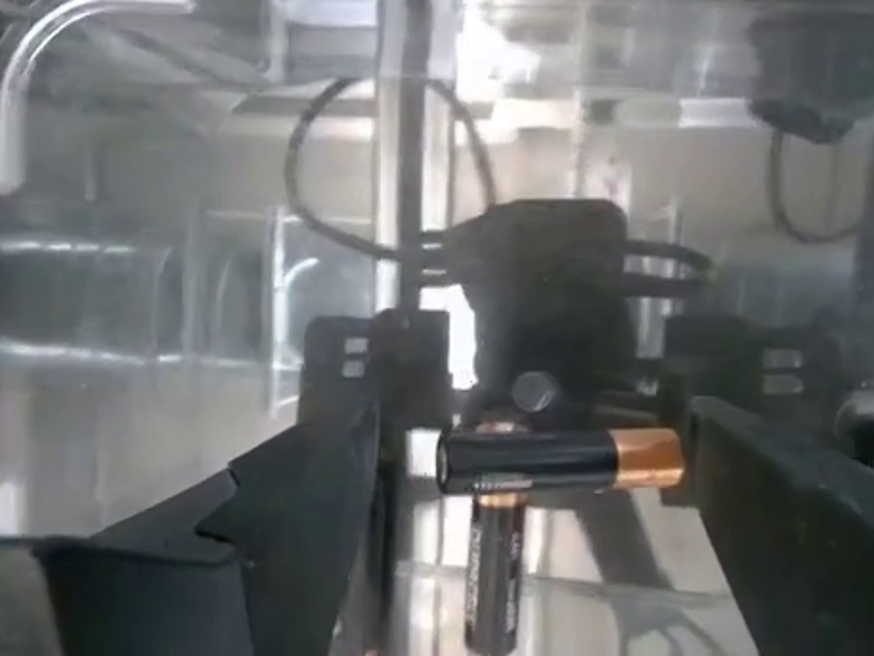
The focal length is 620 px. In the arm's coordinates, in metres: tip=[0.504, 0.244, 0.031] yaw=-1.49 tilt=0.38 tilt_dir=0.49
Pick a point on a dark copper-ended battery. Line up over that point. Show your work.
Dark copper-ended battery: pixel (618, 458)
Spot straight below the gripper: (538, 416)
Offset right in the image: about 0.015 m
Offset up in the image: about -0.004 m
Image right, in the arm's axes = (cos(yaw), sin(yaw)) = (cos(-1.49), sin(-1.49)) = (0.081, -0.997)
Image up, in the arm's axes = (-sin(yaw), cos(yaw)) = (0.997, 0.081)
Move = offset right * image right + offset up * image up = 0.015 * (0.081, -0.997) + (-0.004) * (0.997, 0.081) = (-0.003, -0.015) m
New position = tip + move = (0.504, 0.244) + (-0.003, -0.015) = (0.501, 0.229) m
Distance to move = sqrt((-0.003)^2 + (-0.015)^2) = 0.015 m
Lined up already (within 0.02 m)? 0.015 < 0.02, so yes
